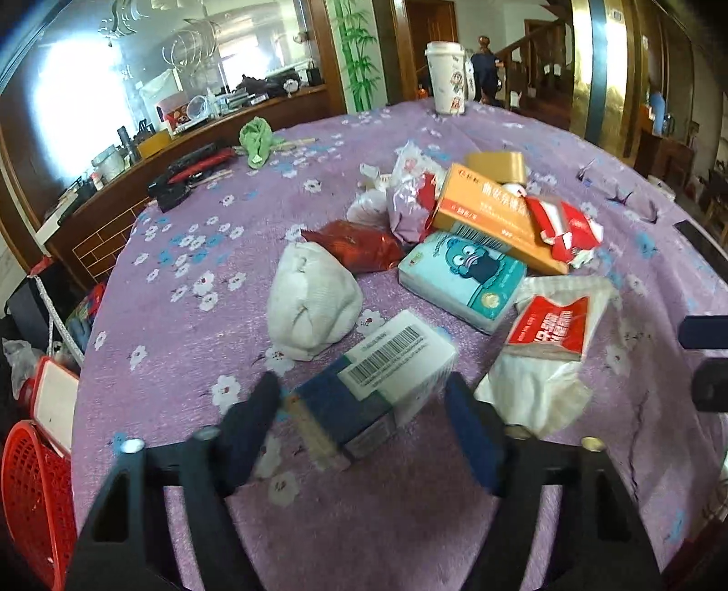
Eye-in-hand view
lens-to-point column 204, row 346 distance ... 18.3 cm.
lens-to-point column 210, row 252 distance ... 26.4 cm.
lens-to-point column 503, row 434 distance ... 7.1 cm.
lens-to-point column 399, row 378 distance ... 11.3 cm.
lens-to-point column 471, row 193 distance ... 17.0 cm.
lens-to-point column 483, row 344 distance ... 15.5 cm.
